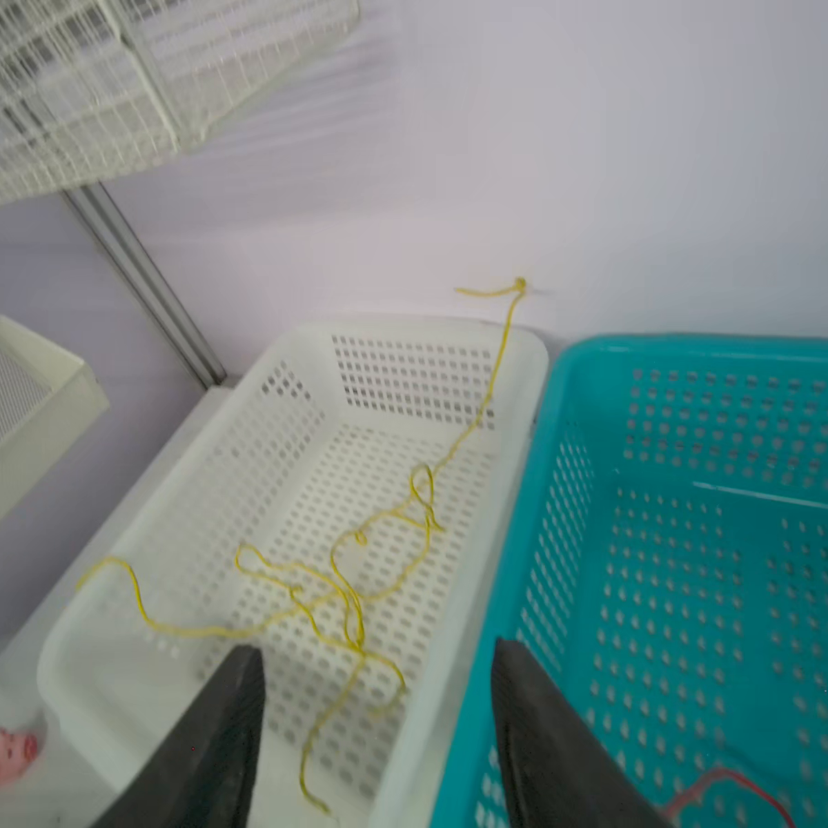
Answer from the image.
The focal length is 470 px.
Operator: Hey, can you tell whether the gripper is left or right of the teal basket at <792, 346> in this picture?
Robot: left
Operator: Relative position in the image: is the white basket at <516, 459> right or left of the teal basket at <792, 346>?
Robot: left
